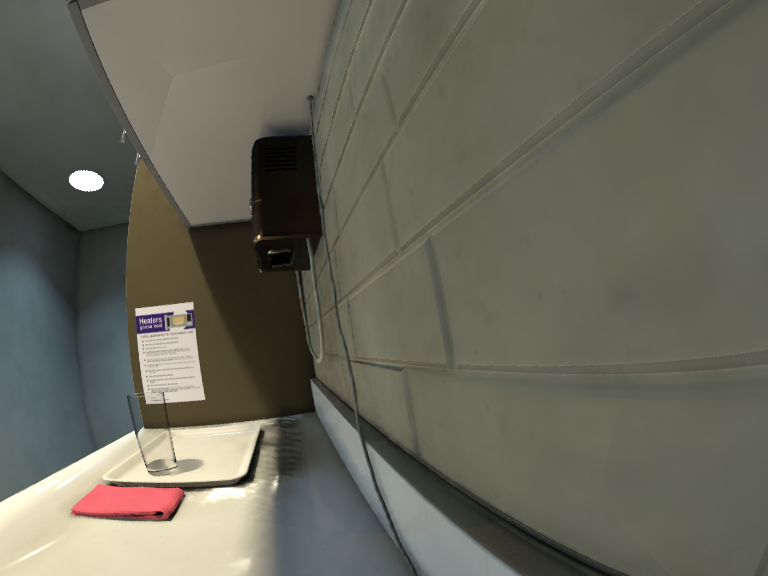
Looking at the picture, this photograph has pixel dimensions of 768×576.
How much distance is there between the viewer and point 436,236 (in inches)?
6.10

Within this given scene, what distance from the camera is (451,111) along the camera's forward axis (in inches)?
4.95

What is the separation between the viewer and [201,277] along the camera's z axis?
848 millimetres

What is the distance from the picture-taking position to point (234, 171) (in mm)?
637

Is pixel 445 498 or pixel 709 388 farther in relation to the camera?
pixel 445 498

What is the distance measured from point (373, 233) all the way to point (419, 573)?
28.2 cm

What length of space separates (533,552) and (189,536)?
1.174 ft

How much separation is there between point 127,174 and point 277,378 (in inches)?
91.60

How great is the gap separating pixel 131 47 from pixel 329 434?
777 millimetres

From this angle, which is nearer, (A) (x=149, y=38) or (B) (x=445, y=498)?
(B) (x=445, y=498)

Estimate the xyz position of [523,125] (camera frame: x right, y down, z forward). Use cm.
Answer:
(4.7, -5.5, 8.8)

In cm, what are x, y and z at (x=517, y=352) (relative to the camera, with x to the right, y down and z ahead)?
(4.9, 2.4, 10.7)

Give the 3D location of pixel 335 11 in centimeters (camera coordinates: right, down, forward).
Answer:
(-6.5, -36.9, 29.8)

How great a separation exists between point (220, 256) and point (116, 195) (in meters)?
2.336

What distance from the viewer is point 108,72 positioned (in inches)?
9.86

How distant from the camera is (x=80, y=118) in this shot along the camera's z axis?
1069mm

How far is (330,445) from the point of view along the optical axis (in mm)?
557

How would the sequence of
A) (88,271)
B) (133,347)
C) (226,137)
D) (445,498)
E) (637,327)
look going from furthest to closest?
(88,271) → (133,347) → (226,137) → (445,498) → (637,327)

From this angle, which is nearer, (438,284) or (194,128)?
(438,284)

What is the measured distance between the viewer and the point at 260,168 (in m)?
0.475

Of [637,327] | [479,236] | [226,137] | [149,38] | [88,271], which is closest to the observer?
[637,327]

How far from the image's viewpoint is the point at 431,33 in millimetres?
125

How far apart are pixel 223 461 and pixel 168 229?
74.5 centimetres
